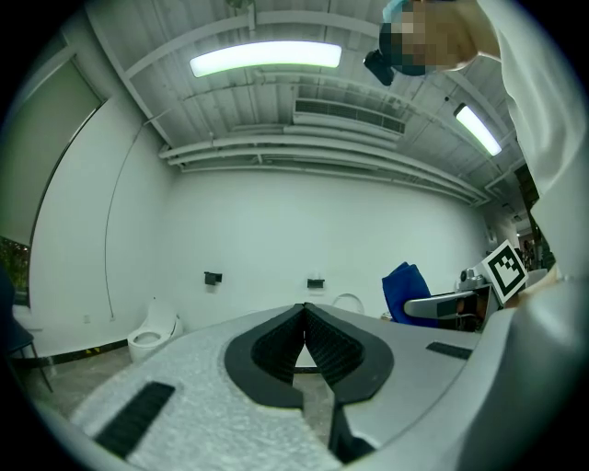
I want to know how far point (411, 304) is from point (214, 163). Report lengths in m. About 2.51m.
I want to know how far point (379, 285) is from point (299, 121). Report lengths in m. About 2.04m.
I want to know how far point (357, 121) is from point (259, 179). Report lengths in m. About 1.35m.
Can you tell how far point (299, 121) is from the camera, in m? Approximately 1.24m.
Report the depth value at point (411, 304). Report lengths in m. 0.17m, roughly.
depth of point (214, 163)
Report lengths in m. Its depth is about 1.81m.
camera to point (379, 285) longer than camera to point (259, 179)? Answer yes or no. no
